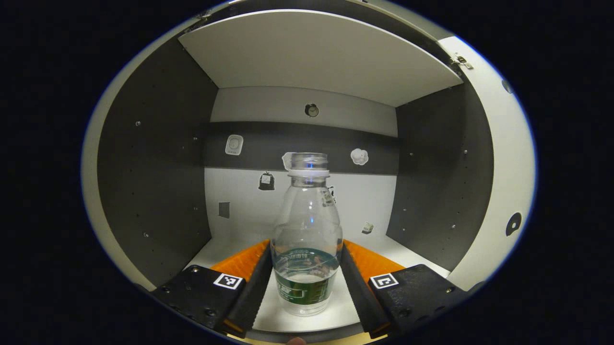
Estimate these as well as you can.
Depth comparison between the spot at pixel (364, 89) and the spot at pixel (248, 268): which is farther? Answer in a sentence.
Of the spot at pixel (364, 89) and the spot at pixel (248, 268), the more remote from the camera is the spot at pixel (364, 89).
Report the depth value at the back wall at (297, 143). Measure in meters. Answer in a sentence.
The back wall at (297, 143) lies at roughly 0.325 meters from the camera.
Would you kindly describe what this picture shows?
A fisheye view shows a clear plastic bottle with a green label between two orange and black gripper fingers, inside a cabinet-like space with dark side panels and a pale back marked with small patches.
I want to know how far the spot at pixel (422, 183) is from the camera. Measure in meters. Answer in a sentence.
The spot at pixel (422, 183) lies at roughly 0.278 meters from the camera.
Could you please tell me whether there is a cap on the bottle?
No, it has no cap.
